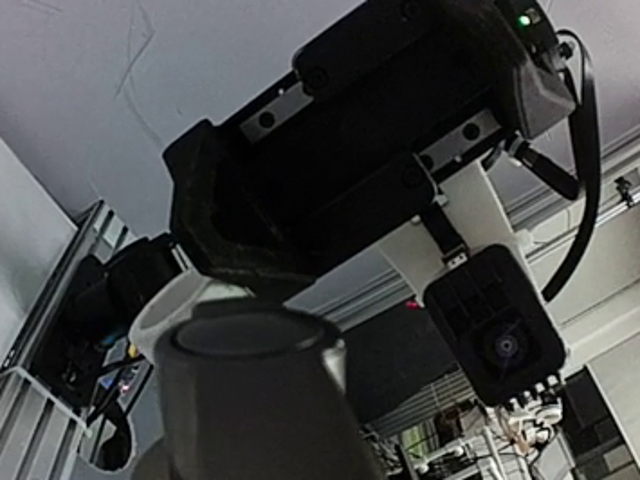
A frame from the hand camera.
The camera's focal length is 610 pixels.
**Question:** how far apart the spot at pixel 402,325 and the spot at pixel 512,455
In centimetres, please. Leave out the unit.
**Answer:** 130

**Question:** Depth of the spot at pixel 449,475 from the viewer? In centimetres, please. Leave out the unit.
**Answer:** 182

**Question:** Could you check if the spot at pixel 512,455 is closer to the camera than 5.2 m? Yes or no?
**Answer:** Yes

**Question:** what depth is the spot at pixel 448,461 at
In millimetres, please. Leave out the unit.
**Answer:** 2223

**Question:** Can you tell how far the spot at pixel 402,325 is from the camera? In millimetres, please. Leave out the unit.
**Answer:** 1508

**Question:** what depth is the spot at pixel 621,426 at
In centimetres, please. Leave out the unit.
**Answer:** 477

